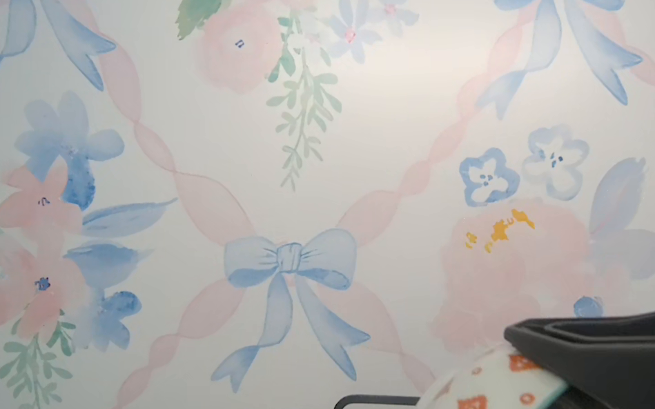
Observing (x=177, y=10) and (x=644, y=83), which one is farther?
(x=177, y=10)

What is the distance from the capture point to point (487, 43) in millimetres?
470

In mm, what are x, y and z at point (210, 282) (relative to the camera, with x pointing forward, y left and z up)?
(525, 120, -79)

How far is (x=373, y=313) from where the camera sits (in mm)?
496

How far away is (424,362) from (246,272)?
212 millimetres

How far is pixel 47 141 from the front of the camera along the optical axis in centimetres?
54.8

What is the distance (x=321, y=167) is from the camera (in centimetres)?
50.3

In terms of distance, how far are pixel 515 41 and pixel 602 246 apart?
0.223 metres

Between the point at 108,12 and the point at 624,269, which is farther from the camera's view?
the point at 108,12

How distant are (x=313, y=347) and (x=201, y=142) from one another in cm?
23.8

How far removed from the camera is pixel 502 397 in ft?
0.402

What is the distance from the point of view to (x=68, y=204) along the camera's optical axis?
0.547 m

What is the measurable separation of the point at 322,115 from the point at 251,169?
0.306ft

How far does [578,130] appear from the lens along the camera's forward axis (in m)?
0.454

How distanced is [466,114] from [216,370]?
0.373 m

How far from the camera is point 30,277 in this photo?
55.6 cm

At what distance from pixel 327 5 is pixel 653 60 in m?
0.346

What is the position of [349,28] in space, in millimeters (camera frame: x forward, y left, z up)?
(495, -27, 174)

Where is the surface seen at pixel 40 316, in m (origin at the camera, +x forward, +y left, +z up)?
(0.556, 0.304, -0.114)

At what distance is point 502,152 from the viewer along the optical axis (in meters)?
0.469

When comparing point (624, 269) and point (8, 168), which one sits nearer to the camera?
point (624, 269)
